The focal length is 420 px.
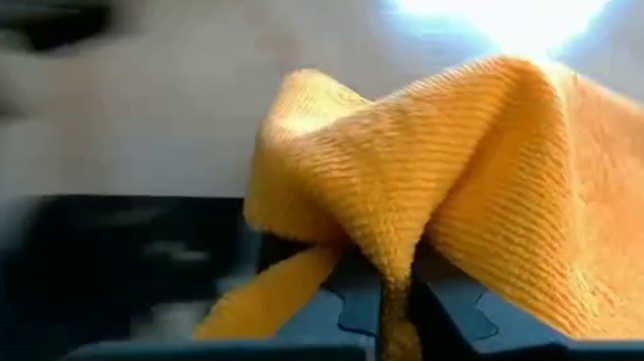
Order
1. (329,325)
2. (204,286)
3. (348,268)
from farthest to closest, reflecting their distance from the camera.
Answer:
(204,286) > (348,268) > (329,325)

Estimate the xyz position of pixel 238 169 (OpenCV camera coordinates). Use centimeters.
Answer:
(-2.7, -0.4, 14.1)

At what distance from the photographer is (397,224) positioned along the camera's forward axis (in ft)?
0.284

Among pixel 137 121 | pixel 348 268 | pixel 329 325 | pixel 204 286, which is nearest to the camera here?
pixel 329 325

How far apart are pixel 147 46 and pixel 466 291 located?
6.31 inches

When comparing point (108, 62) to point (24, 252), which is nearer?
point (24, 252)

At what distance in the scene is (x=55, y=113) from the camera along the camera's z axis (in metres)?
0.148

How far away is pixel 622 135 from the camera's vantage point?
0.453ft

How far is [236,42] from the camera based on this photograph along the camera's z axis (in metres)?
0.185

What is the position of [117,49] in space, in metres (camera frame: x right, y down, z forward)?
(-0.080, -0.052, 0.173)

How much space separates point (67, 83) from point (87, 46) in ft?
0.077

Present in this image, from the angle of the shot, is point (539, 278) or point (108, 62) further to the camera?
point (108, 62)

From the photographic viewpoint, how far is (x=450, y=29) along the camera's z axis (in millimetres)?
214

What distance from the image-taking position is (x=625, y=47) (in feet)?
0.732

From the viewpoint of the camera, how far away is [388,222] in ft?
0.283

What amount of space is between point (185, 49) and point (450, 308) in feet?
0.507

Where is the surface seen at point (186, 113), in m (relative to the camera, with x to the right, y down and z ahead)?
(-0.048, -0.024, 0.154)

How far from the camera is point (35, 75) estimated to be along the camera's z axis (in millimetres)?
159

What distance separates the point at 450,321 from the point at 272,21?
0.565ft

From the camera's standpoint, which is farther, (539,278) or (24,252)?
(24,252)

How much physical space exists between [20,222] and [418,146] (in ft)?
0.359

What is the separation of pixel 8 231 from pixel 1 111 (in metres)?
0.050

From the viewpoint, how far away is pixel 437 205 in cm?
9.6
